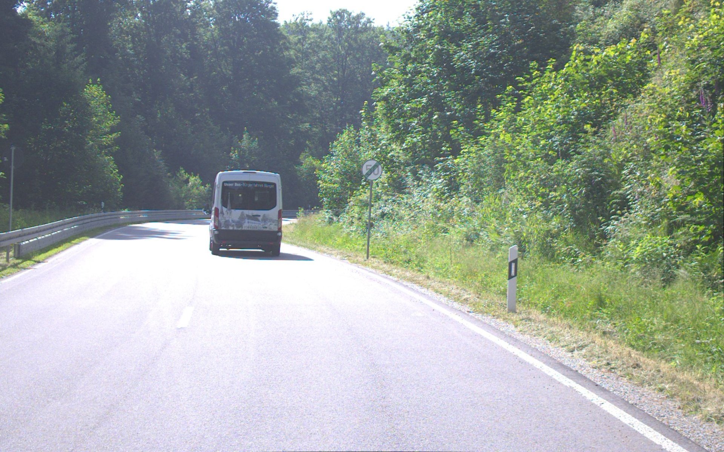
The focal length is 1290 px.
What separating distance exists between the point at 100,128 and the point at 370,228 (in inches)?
1283

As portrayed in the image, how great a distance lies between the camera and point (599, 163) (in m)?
28.5

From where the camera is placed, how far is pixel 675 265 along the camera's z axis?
20.4 metres

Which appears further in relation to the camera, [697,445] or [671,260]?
[671,260]

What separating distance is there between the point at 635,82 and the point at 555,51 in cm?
1882

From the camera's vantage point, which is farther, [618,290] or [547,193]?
[547,193]

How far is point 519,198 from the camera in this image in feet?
107

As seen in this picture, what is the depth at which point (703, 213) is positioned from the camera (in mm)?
21051

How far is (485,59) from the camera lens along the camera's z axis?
4619 cm

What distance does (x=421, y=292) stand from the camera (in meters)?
22.2

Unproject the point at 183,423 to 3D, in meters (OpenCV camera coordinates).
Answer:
(-1.22, 1.39, 8.95)

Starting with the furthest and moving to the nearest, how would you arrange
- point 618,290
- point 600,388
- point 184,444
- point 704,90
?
point 704,90 → point 618,290 → point 600,388 → point 184,444

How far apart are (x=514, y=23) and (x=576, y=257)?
24.8m

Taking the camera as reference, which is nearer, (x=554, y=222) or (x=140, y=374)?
(x=140, y=374)

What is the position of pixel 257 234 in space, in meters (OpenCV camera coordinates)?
(-2.83, 0.36, 36.00)

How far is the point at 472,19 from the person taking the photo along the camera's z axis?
49.2 meters

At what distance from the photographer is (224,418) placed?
30.4ft

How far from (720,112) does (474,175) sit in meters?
19.1

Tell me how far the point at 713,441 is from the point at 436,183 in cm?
3846

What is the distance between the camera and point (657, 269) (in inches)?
796

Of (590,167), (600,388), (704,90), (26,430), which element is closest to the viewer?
(26,430)

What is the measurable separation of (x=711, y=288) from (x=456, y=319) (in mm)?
3535

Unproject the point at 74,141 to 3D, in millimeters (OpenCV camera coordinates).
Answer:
(-17438, -4890, 79154)
